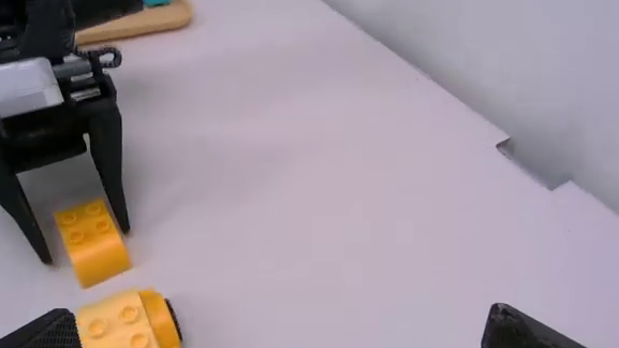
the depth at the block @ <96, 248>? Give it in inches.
About 10.2 in from the camera.
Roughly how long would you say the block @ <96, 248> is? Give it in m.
0.052 m.
